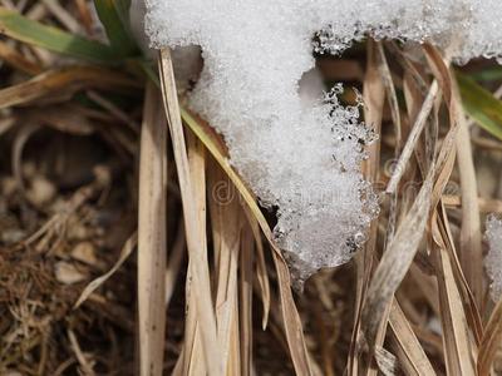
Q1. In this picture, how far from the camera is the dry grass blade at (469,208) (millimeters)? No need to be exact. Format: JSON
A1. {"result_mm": 326}

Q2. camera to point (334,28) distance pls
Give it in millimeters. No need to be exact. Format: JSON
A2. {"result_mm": 321}

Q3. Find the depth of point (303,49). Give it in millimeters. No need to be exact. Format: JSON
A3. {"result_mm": 318}

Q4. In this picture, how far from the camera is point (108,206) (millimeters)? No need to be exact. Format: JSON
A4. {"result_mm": 371}

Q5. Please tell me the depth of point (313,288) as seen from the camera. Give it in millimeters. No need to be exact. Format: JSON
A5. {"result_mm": 360}

